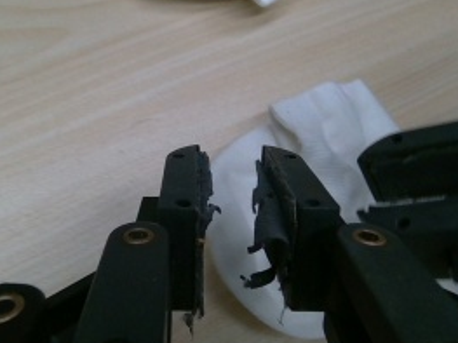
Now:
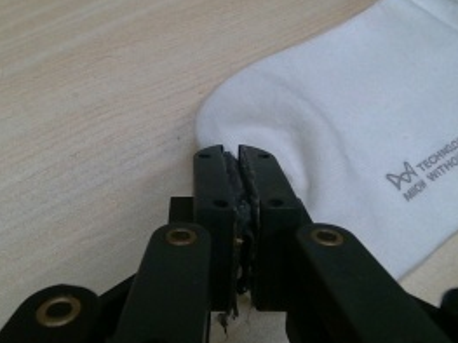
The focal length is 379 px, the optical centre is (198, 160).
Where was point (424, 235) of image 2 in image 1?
hidden
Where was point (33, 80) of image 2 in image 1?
[86, 138]
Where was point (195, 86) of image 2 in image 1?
[221, 147]
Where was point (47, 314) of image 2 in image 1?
on the gripper
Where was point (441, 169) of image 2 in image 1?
hidden
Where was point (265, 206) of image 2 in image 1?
on the gripper
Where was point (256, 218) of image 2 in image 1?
on the gripper
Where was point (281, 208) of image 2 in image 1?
on the gripper
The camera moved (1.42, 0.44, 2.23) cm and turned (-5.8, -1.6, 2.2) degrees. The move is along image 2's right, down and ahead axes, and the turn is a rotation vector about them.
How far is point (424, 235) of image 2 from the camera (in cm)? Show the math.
In image 1: hidden, so can't triangulate
Depth by eye ≈ 11.7 cm
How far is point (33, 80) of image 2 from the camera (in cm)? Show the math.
In image 1: (86, 138)
Lens distortion: small
Without the rotation = (86, 138) rotated by (5.8, 1.6, -2.2) degrees = (95, 104)
Shift in x = 95 - 33 = 62 px
Pixels from centre = 95 - 198 = -103 px
Depth = (focal length · move right - pixels from centre · move ahead) / shift = (379 · 1.42 - (-103) · 2.23) / 62 = (538.18 - (-229.69)) / 62 = 767.87 / 62 = 12.4 cm
